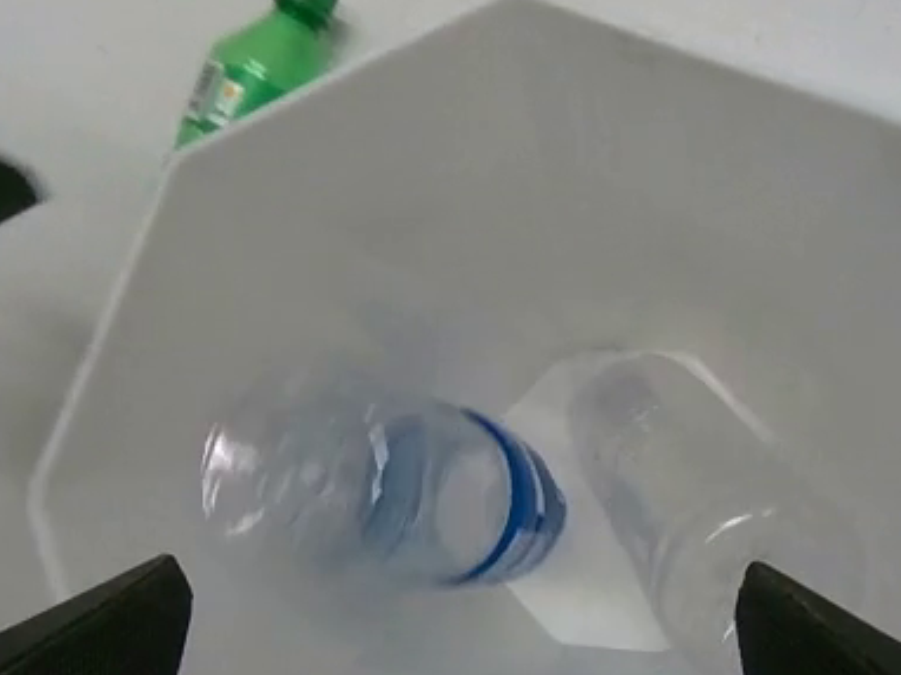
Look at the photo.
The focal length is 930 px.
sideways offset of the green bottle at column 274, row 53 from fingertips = left by 0.108 metres
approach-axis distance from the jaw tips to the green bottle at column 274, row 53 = 0.369 metres
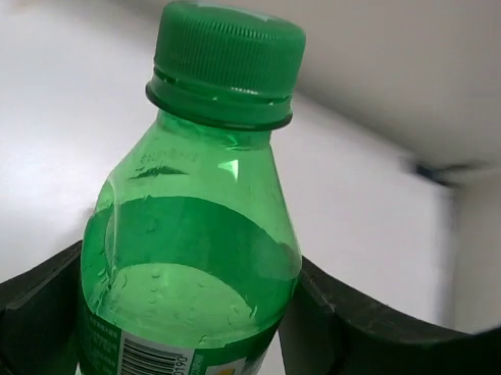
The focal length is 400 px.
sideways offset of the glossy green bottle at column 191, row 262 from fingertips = right by 0.004 metres
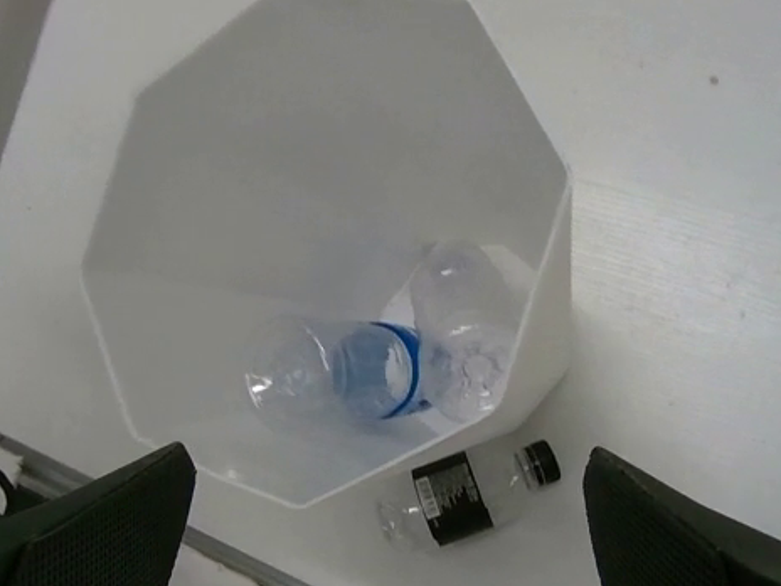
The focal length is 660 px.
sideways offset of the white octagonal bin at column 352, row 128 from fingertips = left by 0.029 metres
